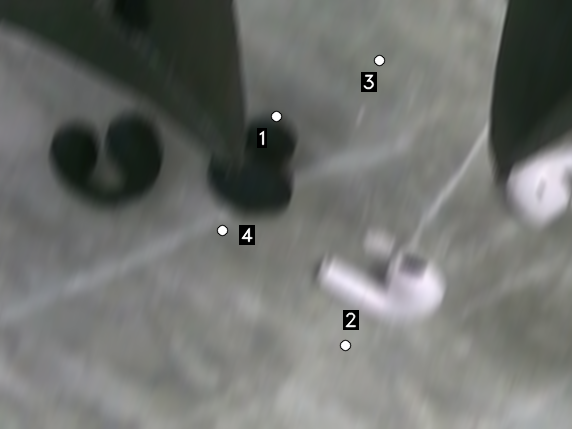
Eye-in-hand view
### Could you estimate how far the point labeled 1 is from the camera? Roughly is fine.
Roughly 205 mm.

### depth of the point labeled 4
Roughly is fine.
About 192 mm from the camera.

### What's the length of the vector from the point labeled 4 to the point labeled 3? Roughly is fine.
About 70 mm.

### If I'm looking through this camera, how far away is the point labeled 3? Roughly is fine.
Looks like 216 mm.

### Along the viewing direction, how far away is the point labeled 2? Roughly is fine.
Looks like 185 mm.

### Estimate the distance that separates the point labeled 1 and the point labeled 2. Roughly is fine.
66 mm or so.

